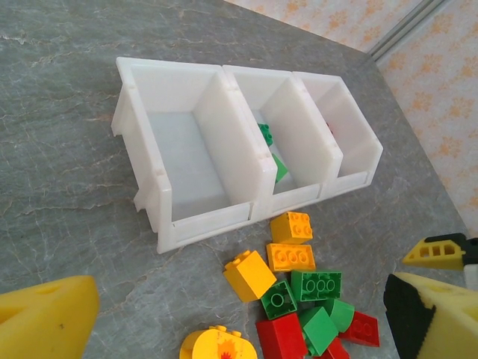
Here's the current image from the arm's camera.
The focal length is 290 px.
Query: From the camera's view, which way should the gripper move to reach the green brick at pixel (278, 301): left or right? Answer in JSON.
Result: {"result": "right"}
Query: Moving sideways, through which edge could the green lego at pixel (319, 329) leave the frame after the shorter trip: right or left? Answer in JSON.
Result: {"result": "right"}
